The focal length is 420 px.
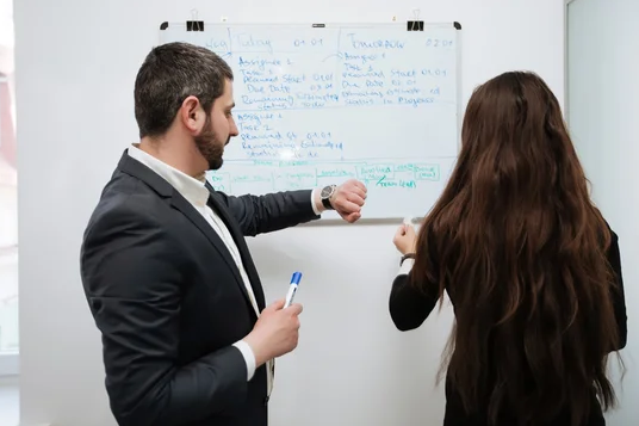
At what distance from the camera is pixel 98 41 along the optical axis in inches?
57.6

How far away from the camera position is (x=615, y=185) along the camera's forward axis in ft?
4.58

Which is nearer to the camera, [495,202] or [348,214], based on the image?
[495,202]

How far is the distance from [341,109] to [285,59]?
26 centimetres

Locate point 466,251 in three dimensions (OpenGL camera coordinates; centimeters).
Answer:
(29, -7, -82)

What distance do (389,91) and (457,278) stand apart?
865 mm

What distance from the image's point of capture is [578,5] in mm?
1508

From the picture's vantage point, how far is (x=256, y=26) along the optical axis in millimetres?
1465

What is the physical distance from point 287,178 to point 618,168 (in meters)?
1.11

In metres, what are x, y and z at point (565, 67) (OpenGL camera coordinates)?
(0.92, 0.55, -1.55)

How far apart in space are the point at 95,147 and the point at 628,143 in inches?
69.9

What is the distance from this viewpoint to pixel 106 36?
1463 millimetres

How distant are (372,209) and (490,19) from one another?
0.82 meters

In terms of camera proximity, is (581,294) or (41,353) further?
(41,353)

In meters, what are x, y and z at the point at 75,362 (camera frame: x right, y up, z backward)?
(-0.86, -0.52, -1.50)

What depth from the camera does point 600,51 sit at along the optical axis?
1.42 metres

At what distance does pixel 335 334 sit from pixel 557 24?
1.42m

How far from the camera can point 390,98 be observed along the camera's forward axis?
150cm

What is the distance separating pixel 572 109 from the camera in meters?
1.56

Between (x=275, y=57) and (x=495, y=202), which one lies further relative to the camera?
(x=275, y=57)

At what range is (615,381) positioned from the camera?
4.76 ft
